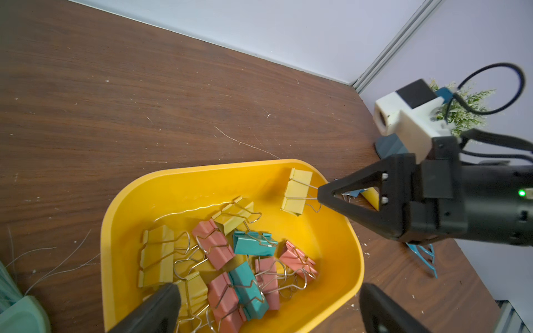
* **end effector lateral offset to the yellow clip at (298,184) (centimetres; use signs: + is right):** +3.9
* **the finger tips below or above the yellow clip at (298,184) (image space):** below
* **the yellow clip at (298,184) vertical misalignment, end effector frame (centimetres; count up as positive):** -2.0
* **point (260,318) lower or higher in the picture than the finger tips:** lower
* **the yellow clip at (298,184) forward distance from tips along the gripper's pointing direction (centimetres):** 13.8
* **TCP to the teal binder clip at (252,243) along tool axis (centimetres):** 10.4
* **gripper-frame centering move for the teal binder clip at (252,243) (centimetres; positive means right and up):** -1.7, -7.7
